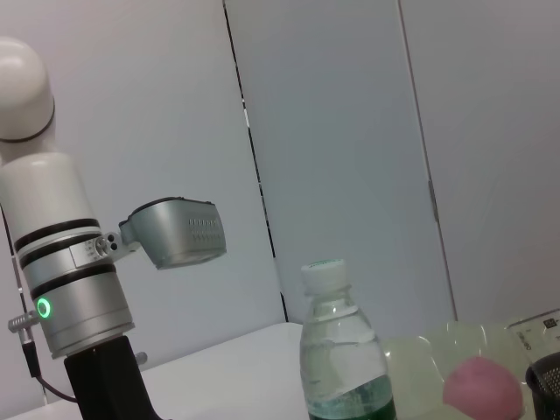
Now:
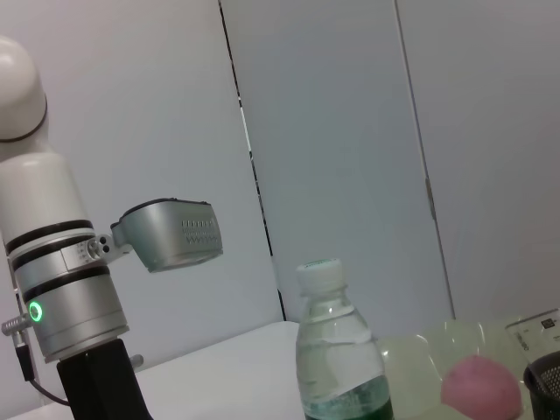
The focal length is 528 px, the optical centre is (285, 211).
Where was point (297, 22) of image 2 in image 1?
[302, 24]
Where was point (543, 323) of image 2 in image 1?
[545, 323]
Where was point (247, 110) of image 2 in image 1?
[250, 111]
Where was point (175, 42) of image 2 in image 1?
[179, 43]
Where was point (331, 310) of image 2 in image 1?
[334, 310]
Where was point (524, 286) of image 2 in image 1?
[526, 288]
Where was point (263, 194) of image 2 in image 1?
[266, 195]
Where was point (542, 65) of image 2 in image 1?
[545, 68]
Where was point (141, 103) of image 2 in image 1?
[145, 104]
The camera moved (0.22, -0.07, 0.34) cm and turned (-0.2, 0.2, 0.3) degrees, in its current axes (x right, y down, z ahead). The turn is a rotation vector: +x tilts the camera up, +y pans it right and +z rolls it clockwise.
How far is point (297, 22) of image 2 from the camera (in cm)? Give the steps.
Match in image 1: (302, 24)
Lens distortion: small
Corrected for the turn = (302, 24) rotated by (0.2, -0.2, -0.3) degrees = (299, 22)
Shift in x = 299 - 297 = 2 px, too small to triangulate
Estimated depth ≈ 74.2 cm
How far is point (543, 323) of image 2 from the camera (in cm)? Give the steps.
Match in image 1: (545, 323)
Lens distortion: small
Corrected for the turn = (545, 323) rotated by (0.2, -0.2, -0.3) degrees = (543, 320)
Shift in y = 320 - 323 = -3 px, too small to triangulate
Estimated depth ≈ 25.4 cm
